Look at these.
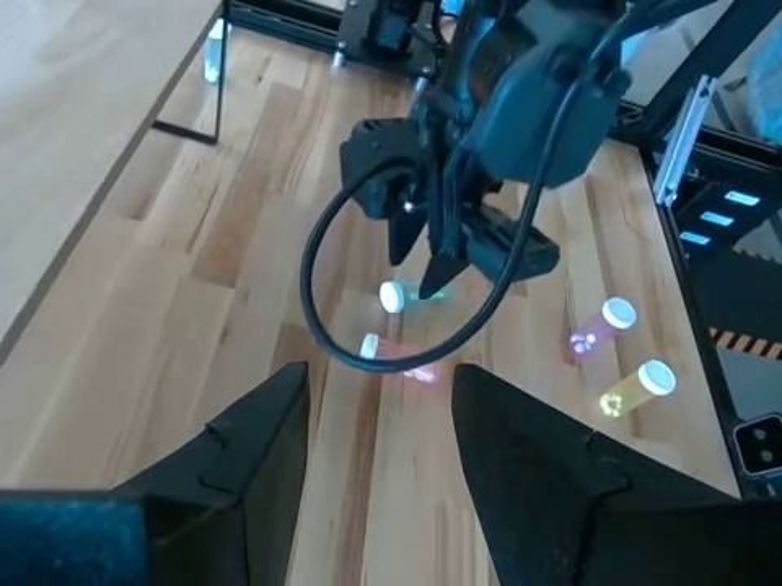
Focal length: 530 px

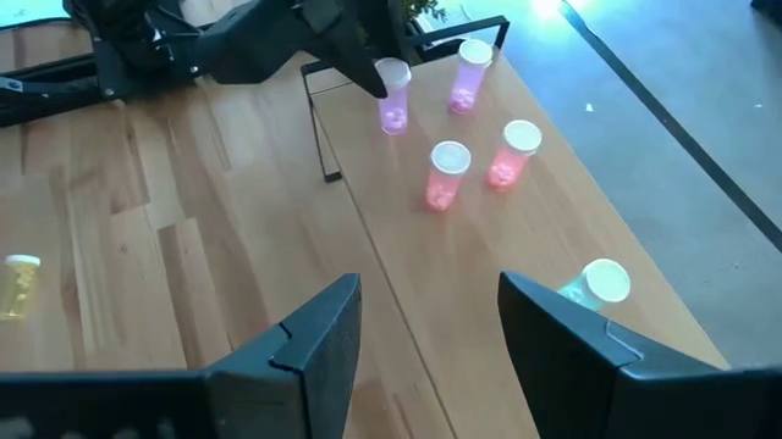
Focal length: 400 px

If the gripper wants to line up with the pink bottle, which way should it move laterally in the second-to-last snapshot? Right.
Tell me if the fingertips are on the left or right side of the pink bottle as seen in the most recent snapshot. Left.
